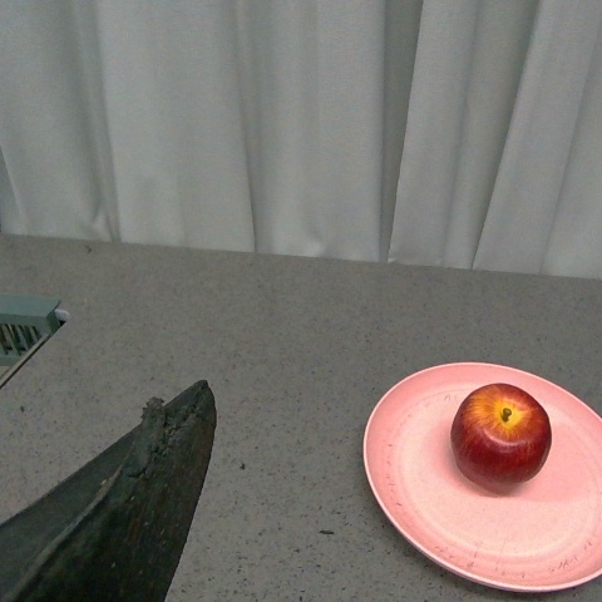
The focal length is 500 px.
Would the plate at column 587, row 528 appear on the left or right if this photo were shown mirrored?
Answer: left
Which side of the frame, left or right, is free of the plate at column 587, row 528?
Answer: left
